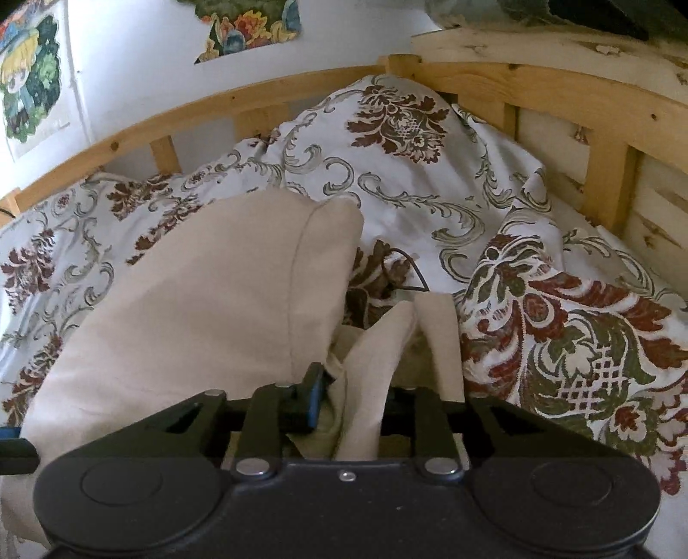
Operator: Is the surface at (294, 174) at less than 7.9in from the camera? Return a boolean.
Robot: False
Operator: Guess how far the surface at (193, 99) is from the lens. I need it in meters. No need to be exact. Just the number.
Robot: 0.56
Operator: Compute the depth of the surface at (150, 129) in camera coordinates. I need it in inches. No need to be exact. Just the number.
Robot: 21
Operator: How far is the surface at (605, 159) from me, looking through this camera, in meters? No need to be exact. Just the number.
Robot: 0.21
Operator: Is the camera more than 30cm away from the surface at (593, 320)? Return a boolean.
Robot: False
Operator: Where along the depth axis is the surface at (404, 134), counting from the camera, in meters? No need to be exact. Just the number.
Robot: 0.41
